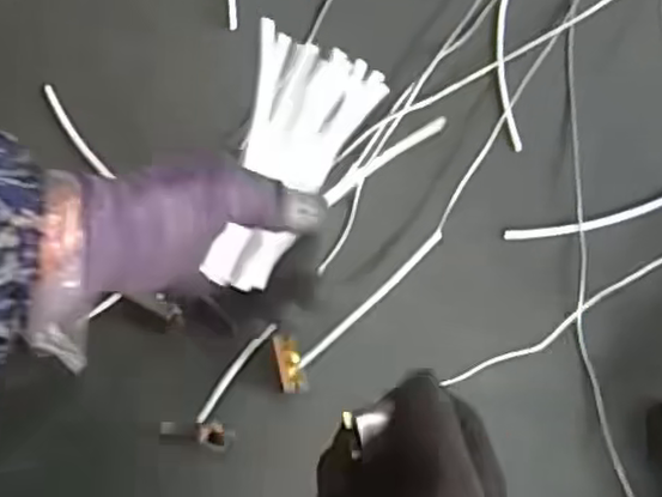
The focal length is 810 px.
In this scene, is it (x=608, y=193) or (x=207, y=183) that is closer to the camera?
(x=207, y=183)

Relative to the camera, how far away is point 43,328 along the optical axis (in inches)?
13.58

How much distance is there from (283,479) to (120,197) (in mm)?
214

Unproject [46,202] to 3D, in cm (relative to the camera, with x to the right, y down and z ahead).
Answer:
(-13.1, -2.1, 36.4)

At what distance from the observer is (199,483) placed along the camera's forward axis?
0.49 meters

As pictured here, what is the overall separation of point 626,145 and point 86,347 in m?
0.38

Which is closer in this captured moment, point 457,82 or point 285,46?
point 285,46

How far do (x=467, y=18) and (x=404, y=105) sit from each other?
0.281 ft

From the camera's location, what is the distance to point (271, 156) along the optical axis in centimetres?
43.3

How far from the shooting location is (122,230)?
36.3 cm

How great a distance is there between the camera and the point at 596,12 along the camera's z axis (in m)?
0.58

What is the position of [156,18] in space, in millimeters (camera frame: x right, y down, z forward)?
(-126, -166, 577)

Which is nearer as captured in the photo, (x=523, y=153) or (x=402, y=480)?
(x=402, y=480)

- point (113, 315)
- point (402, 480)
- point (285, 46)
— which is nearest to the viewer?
point (402, 480)

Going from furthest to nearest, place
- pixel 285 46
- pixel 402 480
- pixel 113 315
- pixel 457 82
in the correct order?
pixel 457 82
pixel 113 315
pixel 285 46
pixel 402 480

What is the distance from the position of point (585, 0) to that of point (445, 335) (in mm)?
261

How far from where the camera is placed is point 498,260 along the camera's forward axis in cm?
53.5

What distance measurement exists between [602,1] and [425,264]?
0.752ft

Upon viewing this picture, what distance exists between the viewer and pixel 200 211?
0.37 meters

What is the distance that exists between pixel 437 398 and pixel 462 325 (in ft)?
0.52

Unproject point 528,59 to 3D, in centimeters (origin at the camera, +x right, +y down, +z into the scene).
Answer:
(13.7, -13.2, 57.1)

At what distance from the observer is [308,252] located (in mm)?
409

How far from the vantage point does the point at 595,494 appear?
1.564 feet
